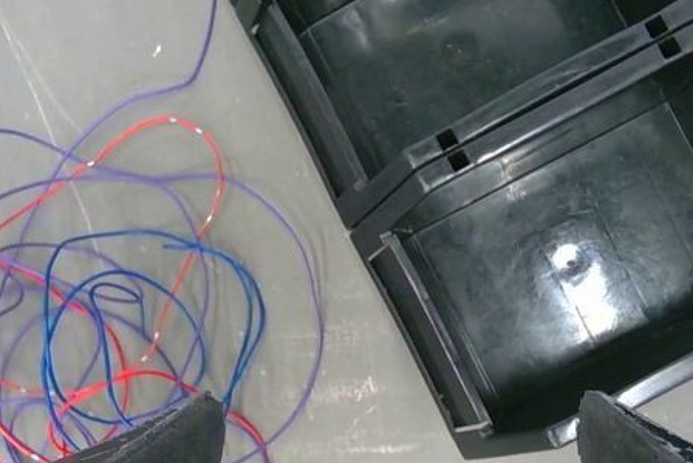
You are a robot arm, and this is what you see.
In order to align with the black bin at (653,225), should the arm translate left or right?
right
Measure how far the black divided box at (591,194) is from the gripper's fingertips. Answer in inches. Number only.
7.8
How far ahead of your fingertips is the black bin at (653,225), counting only the way the gripper faces, in inches? Number only.
5.9
